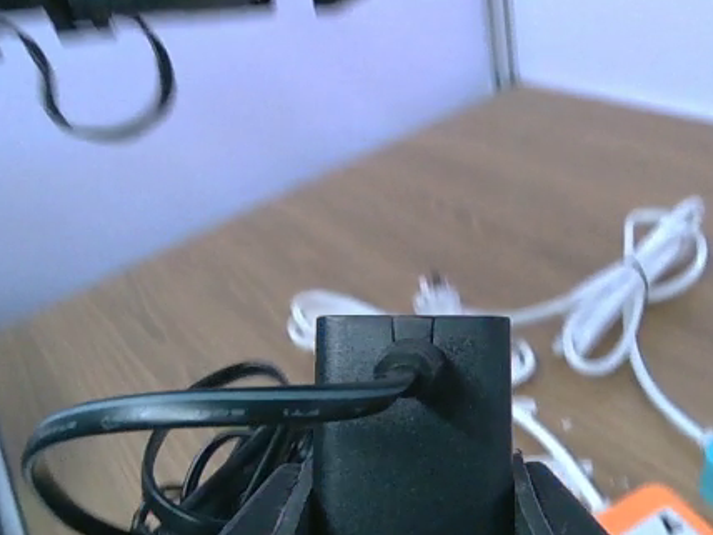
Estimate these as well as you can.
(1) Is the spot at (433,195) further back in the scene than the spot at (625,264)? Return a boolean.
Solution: true
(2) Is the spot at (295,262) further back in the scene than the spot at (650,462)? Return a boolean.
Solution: true
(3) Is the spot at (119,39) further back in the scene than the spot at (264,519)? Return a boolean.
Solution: true
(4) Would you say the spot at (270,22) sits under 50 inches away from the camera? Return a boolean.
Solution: true
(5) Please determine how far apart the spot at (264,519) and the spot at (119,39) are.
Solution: 25.9 inches
